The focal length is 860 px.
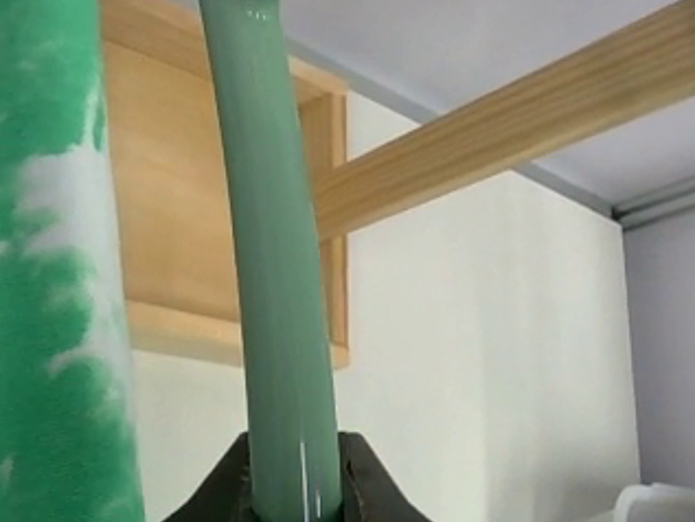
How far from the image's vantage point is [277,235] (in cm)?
11.1

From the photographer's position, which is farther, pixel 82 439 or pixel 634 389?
pixel 634 389

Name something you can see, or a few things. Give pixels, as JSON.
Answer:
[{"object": "hanger", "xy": [264, 207]}]

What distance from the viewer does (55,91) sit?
18.8 cm

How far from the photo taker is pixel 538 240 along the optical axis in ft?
3.020

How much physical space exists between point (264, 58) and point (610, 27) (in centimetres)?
70.5

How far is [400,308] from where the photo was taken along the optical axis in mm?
751

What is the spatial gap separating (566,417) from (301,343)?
809 millimetres

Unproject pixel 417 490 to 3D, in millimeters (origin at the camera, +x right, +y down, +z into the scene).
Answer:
(58, 191, 705)

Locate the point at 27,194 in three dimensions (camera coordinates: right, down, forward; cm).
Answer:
(-6.7, -1.4, 17.6)

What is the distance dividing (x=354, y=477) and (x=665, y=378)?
0.957m

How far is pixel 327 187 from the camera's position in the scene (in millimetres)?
641

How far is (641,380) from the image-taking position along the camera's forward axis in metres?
0.989

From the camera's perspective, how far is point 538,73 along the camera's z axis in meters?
0.509

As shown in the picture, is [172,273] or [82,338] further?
[172,273]

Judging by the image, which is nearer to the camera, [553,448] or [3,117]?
[3,117]

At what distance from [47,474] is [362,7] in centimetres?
63.2

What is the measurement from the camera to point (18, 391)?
0.162 meters
